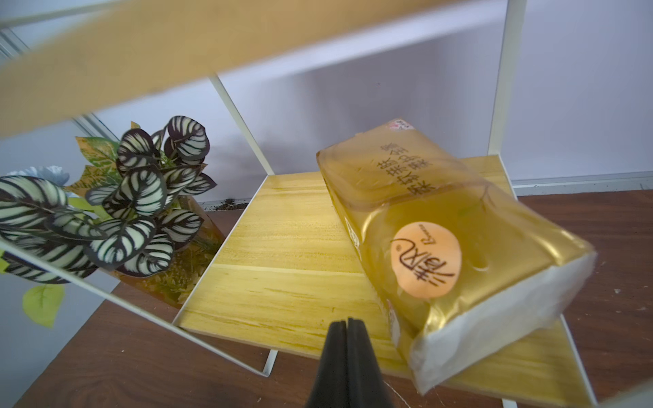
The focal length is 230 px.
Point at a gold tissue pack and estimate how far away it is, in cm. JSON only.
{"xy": [474, 271], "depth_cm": 8.6}
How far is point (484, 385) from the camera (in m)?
0.117
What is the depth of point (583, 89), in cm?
31.0
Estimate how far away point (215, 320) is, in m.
0.190
